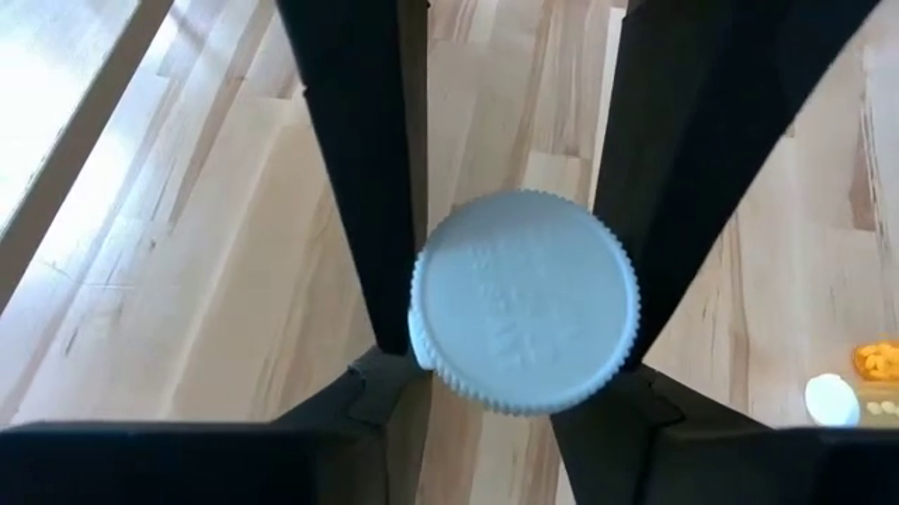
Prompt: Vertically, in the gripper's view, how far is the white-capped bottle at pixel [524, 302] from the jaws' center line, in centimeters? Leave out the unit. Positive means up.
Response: +2.9

